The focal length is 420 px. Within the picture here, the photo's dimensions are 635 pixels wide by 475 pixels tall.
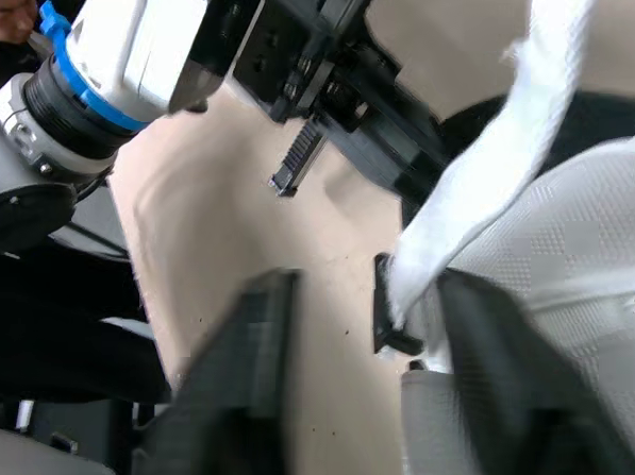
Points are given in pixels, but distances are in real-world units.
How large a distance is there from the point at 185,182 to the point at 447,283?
0.935 ft

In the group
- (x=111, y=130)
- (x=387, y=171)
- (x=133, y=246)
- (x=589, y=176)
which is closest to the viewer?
(x=589, y=176)

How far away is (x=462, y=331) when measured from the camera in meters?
0.075

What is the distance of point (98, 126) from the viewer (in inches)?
8.14

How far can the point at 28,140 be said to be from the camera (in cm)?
21.3

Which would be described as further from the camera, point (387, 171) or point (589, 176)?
point (387, 171)

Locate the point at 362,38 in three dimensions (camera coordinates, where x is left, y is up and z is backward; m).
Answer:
(-0.017, 0.074, -0.154)

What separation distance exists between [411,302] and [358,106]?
0.260 feet

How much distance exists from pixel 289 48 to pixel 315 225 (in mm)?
118

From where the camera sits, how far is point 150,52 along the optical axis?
0.126 m

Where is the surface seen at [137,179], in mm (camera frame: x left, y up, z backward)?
(162, 53, -377)

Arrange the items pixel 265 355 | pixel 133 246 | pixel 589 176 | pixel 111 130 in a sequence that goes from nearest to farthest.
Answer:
pixel 265 355 < pixel 589 176 < pixel 111 130 < pixel 133 246

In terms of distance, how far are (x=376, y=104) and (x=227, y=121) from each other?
0.675 feet

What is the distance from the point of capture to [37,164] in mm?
220

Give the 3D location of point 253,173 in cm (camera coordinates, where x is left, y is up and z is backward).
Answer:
(4.4, 4.4, -28.4)

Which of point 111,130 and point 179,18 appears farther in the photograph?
point 111,130

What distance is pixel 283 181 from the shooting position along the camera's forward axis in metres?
0.183

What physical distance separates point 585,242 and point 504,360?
49mm

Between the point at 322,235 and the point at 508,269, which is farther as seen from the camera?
the point at 322,235

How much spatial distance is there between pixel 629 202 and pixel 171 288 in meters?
0.279

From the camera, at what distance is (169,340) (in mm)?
285

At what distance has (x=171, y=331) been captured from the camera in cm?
28.8

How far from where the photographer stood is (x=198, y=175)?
1.061ft
